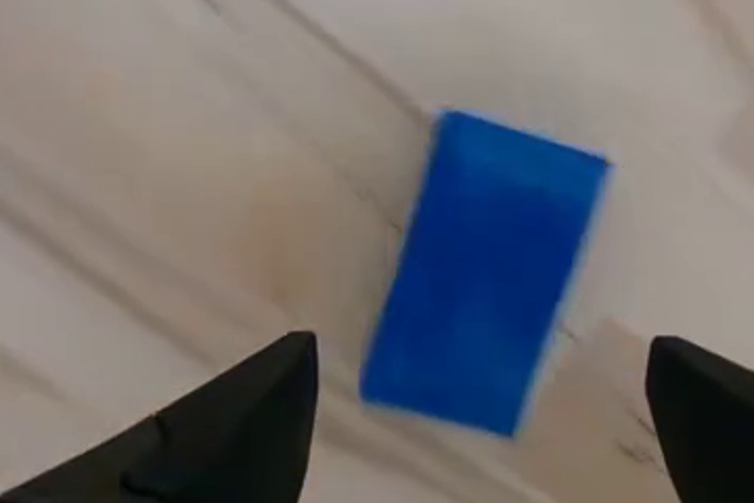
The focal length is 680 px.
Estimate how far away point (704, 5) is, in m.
0.144
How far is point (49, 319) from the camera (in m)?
0.143
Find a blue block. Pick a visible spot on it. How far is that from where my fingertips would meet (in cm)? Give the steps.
Where the fingertips would meet: at (488, 363), depth ≈ 10.9 cm
Blue block: at (484, 271), depth ≈ 13.4 cm
Ahead = object depth - fingertip depth = 13.4 - 10.9 = 2.5 cm
Right of the fingertips ≈ 0.2 cm
Down from the fingertips ≈ -1.4 cm
Total distance = √(ahead² + right² + down²) = √(2.5² + 0.2² + (-1.4)²) = 2.9 cm
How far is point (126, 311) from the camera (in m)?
0.145
